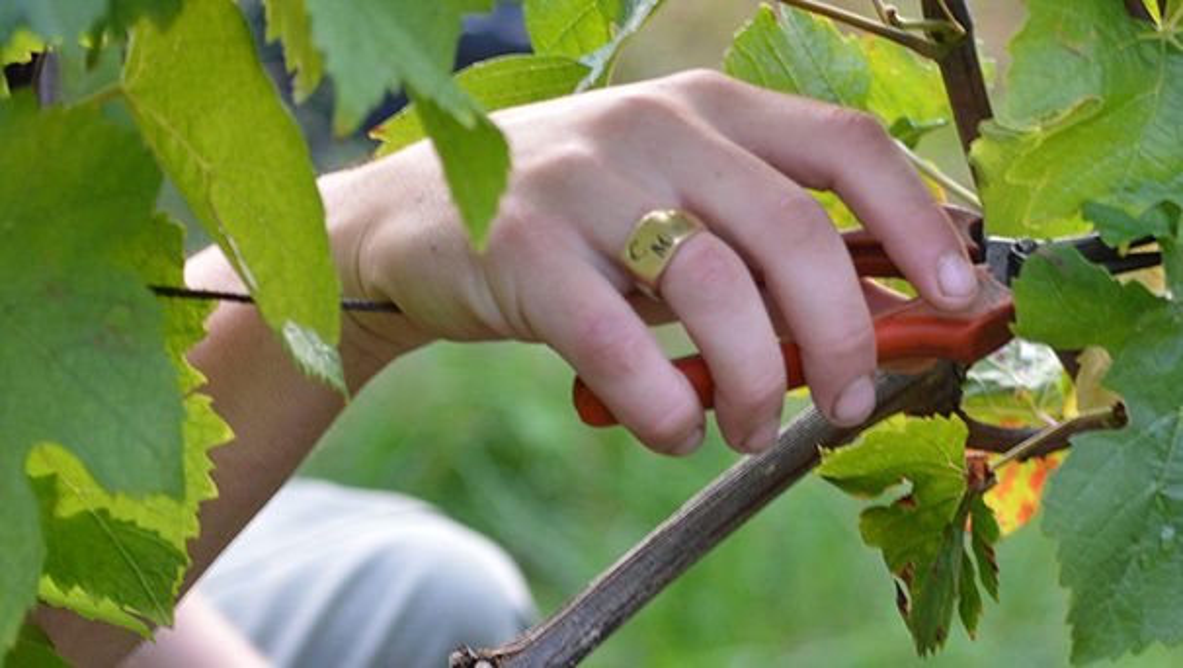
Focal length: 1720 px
Question: Estimate the physical length of the red shear handle at (891, 342) from the picture. (in mm) Just the number.
Answer: 121

Question: Looking at this photo, what's the depth of the pruning shears in mm? Just the number.
Answer: 474

